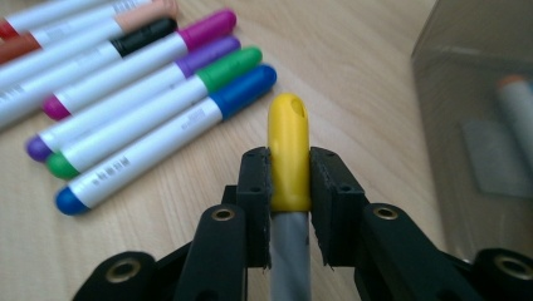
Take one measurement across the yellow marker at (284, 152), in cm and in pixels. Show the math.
Real span ≈ 1.4 cm
Endpoints: (271, 153), (308, 152)
Span in pixels = √((308 - 271)² + (153 - 152)²) = 37 px
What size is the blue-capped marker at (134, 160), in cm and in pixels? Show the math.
Real span ≈ 13.4 cm
Endpoints: (58, 208), (276, 73)
Span in pixels = √((276 - 58)² + (208 - 73)²) = 256 px
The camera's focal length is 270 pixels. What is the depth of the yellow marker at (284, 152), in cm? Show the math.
Distance = focal length · real span / span in pixels = 270 · 1.4 / 37 = 10.2 cm
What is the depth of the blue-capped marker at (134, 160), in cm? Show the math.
Distance = focal length · real span / span in pixels = 270 · 13.4 / 256 = 14.1 cm
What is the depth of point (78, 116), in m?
0.145
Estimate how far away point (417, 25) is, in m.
0.226
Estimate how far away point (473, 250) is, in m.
0.135
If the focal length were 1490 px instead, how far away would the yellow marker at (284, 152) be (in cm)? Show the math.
Distance = focal length · real span / span in pixels = 1490 · 1.4 / 37 = 56.4 cm
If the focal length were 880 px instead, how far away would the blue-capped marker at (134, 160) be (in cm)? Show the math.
Distance = focal length · real span / span in pixels = 880 · 13.4 / 256 = 46.1 cm
